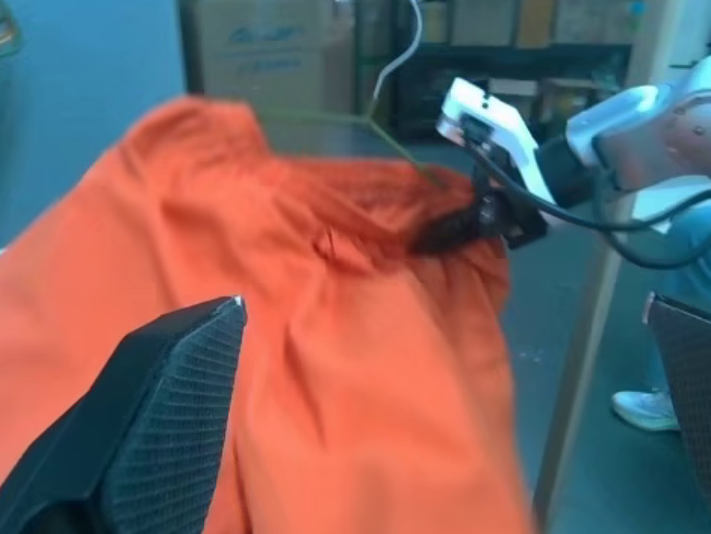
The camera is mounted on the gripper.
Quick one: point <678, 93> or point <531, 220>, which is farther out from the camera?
That's point <531, 220>.
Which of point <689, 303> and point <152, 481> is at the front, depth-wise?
That would be point <152, 481>.
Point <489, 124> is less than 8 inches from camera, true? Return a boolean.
false
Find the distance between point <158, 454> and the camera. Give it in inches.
Point <158, 454> sits about 2.8 inches away.
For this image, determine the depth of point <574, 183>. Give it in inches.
15.1 inches from the camera.
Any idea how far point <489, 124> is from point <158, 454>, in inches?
I'd say 13.1 inches.
